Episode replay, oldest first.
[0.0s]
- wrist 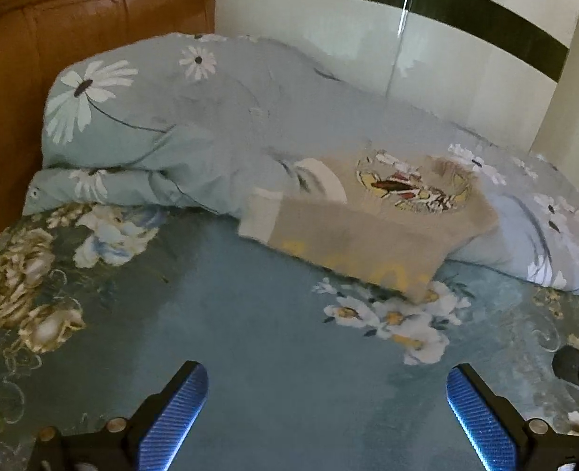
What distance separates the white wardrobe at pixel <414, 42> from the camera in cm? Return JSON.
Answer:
{"result_cm": 122.3}
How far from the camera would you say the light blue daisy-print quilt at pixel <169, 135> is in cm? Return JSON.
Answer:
{"result_cm": 45.8}
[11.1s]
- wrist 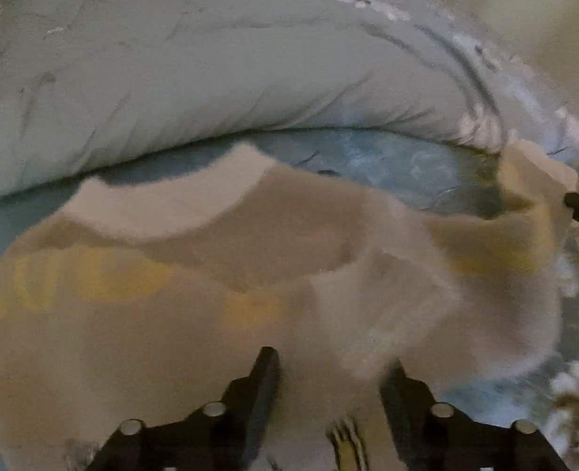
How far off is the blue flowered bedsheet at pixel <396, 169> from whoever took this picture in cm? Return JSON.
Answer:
{"result_cm": 25.3}
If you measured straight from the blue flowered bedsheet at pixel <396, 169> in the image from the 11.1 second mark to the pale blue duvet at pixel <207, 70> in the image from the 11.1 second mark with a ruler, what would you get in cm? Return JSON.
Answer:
{"result_cm": 19.8}
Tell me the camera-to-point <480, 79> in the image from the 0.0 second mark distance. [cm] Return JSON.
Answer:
{"result_cm": 125.0}
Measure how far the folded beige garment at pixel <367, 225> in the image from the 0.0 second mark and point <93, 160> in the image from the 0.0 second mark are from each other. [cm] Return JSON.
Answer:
{"result_cm": 49.8}
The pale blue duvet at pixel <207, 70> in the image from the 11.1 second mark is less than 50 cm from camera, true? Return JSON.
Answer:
{"result": true}
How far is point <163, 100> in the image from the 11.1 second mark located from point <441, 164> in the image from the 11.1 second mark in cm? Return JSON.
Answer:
{"result_cm": 27.2}
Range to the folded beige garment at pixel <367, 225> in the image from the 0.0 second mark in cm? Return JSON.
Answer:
{"result_cm": 45.8}
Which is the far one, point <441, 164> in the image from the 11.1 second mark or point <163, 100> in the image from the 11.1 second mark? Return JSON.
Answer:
{"result": "point <441, 164> in the image from the 11.1 second mark"}
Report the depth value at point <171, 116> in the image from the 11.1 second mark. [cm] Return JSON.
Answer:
{"result_cm": 22.3}
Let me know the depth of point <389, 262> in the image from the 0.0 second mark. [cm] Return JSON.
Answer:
{"result_cm": 41.7}
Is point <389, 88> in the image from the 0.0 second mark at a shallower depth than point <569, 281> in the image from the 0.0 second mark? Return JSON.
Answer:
{"result": false}
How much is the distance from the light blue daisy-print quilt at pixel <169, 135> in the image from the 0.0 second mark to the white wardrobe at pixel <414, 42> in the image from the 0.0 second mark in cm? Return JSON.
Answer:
{"result_cm": 144.7}
